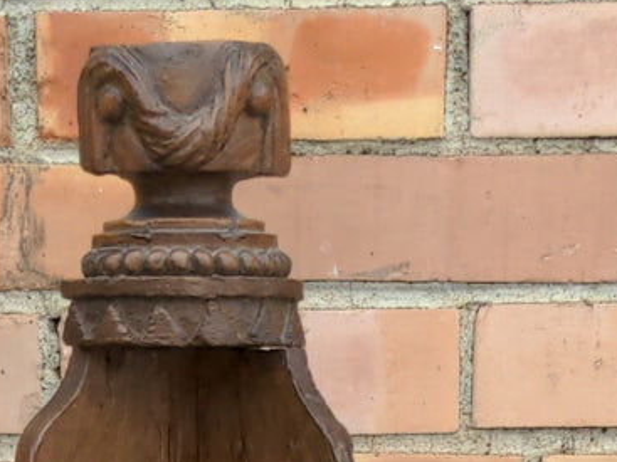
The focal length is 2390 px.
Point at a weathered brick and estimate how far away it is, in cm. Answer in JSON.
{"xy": [311, 47], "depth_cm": 159.0}
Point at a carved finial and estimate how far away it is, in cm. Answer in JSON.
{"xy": [185, 197], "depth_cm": 136.3}
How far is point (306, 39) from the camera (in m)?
1.589
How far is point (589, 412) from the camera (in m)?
1.620
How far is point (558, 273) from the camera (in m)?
1.608
